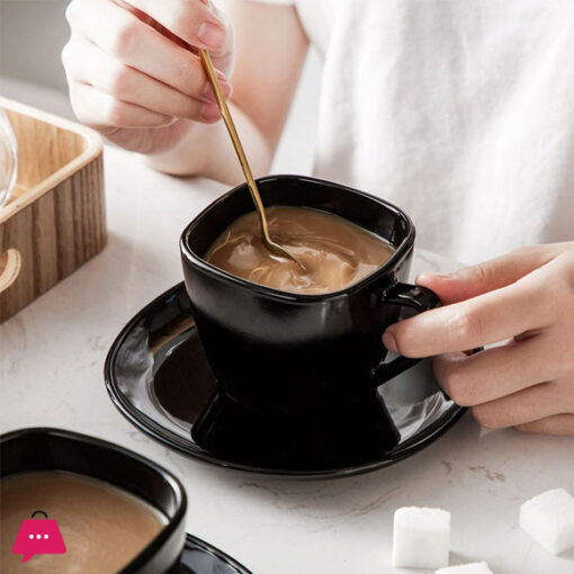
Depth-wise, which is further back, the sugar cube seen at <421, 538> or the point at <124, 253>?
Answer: point at <124, 253>
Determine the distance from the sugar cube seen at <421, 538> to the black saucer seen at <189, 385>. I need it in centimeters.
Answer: 12.0
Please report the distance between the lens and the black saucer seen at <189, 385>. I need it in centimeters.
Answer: 55.6
